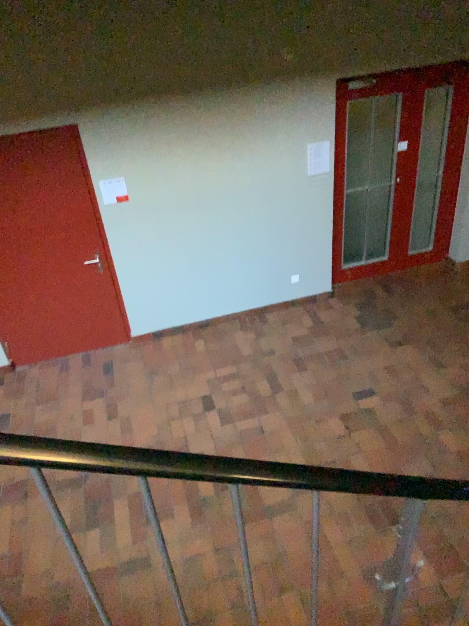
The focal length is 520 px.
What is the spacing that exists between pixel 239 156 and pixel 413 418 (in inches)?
104

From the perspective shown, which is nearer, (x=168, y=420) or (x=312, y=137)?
(x=168, y=420)

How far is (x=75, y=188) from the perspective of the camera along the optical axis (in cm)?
438

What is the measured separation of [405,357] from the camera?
15.5 feet

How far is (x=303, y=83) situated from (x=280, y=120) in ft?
1.13

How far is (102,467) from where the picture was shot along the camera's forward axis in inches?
28.5

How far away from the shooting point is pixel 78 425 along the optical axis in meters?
4.38

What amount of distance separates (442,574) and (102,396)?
3.00m

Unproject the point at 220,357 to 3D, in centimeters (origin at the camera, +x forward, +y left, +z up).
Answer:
(499, 13, -49)

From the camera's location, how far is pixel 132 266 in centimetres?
489

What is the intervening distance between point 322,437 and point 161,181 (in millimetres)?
2531

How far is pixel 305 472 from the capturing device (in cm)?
90

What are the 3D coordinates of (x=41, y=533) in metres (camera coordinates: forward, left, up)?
(3.56, 1.31, -1.55)

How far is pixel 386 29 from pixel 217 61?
137cm

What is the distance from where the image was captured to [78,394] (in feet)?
15.5

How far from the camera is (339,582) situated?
3.01 meters

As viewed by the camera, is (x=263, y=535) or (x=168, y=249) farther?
(x=168, y=249)

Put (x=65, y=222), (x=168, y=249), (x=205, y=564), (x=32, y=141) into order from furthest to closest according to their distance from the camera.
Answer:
(x=168, y=249) > (x=65, y=222) > (x=32, y=141) > (x=205, y=564)

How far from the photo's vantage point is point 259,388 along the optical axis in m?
4.56

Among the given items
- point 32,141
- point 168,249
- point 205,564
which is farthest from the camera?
point 168,249

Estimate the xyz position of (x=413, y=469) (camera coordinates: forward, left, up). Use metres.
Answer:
(3.68, -1.27, -1.15)

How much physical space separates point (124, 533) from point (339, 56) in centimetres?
412
